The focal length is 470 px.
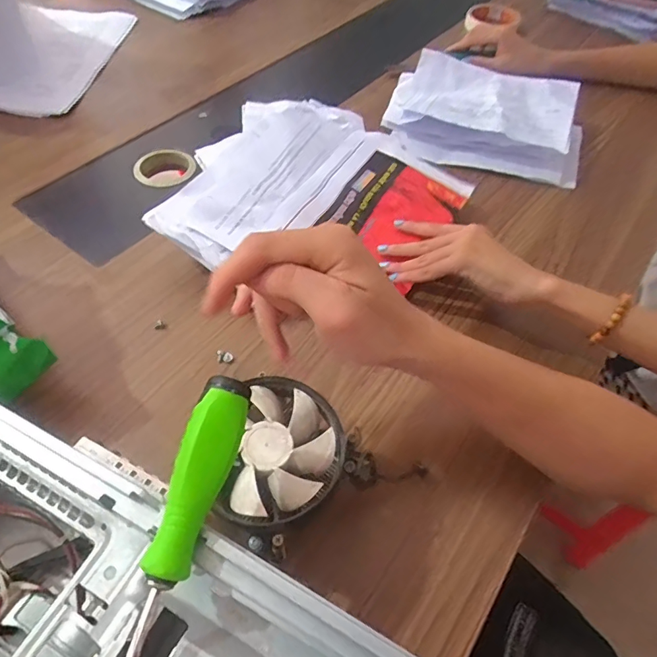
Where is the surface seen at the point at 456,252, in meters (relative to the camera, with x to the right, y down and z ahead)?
(0.111, -0.065, 0.409)

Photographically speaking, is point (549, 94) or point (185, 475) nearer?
point (185, 475)

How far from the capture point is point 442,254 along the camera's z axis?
42.3cm

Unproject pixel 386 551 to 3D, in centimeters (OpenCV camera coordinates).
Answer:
(3.9, 15.1, 32.0)

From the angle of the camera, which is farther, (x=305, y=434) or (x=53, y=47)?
(x=53, y=47)

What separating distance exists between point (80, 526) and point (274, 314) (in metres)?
0.160

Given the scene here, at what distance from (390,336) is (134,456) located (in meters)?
0.216

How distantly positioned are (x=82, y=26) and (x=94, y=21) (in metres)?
0.027

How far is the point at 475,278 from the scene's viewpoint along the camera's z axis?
1.298 feet

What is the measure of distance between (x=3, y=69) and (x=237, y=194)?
1.582 ft

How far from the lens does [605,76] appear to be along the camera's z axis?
785mm

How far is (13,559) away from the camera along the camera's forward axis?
30.2 cm

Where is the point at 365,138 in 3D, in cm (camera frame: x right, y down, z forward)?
(4.2, -21.6, 53.6)

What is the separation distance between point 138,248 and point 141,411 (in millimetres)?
189

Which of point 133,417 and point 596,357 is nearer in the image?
point 133,417

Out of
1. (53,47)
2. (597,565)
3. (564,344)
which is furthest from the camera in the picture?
(597,565)

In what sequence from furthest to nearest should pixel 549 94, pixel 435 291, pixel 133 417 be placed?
pixel 549 94 > pixel 435 291 > pixel 133 417

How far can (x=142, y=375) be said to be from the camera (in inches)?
15.27

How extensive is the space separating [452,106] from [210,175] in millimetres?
327

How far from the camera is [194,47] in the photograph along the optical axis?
0.783 m

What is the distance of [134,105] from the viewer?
65.0 centimetres

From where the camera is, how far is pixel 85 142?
60.1cm

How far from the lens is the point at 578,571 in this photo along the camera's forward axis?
103.6 cm
